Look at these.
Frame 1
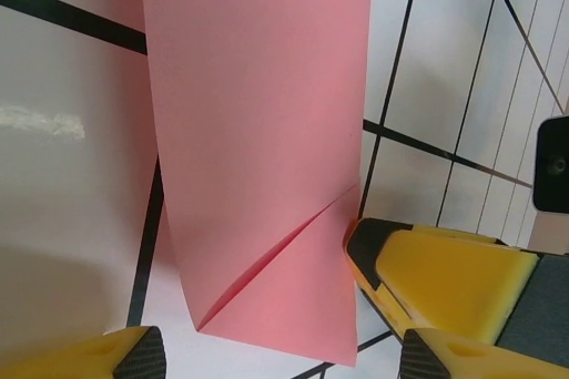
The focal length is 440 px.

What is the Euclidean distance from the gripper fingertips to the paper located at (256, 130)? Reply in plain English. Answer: 5.3 centimeters from the fingertips.
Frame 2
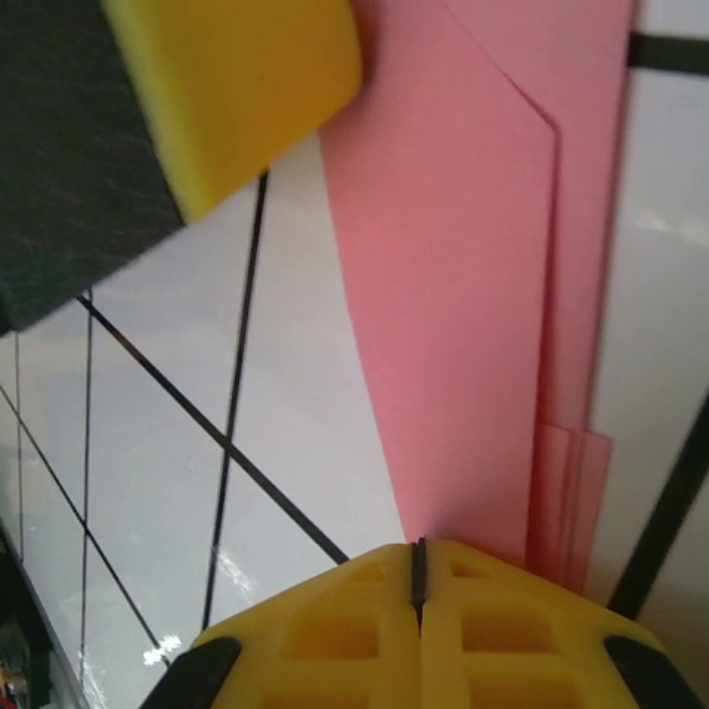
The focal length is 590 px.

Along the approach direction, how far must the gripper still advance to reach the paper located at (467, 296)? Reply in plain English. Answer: Looks like 1.7 centimeters.
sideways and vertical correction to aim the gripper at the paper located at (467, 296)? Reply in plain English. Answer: Move 0.7 centimeters right and 4.1 centimeters up.
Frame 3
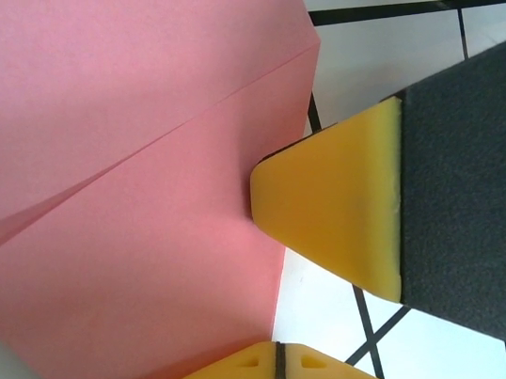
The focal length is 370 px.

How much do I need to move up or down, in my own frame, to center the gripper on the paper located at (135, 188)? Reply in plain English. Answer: Shift 4.7 centimeters up to line up.
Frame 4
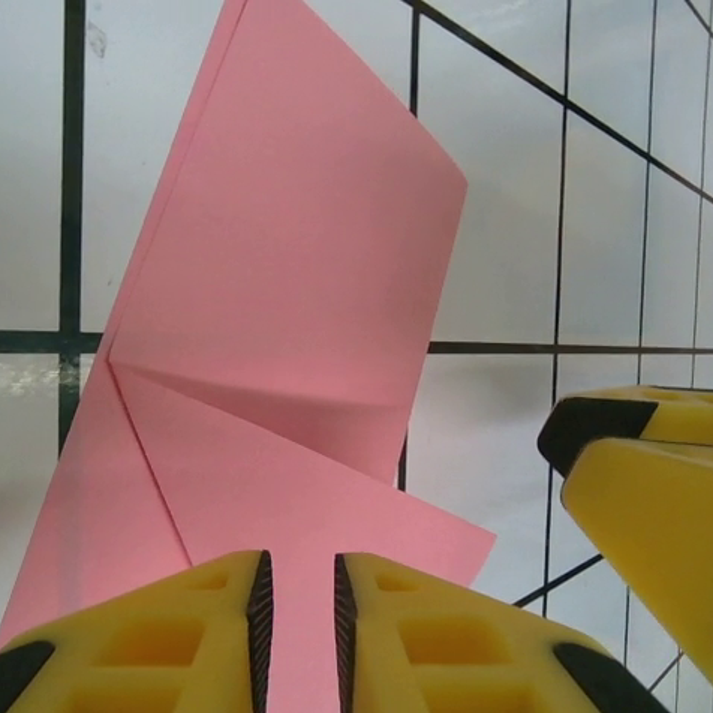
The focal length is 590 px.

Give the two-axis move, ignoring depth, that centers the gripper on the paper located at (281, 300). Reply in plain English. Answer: 0.5 centimeters left and 2.3 centimeters up.
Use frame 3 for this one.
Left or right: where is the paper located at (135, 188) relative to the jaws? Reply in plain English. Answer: Confirmed: left.
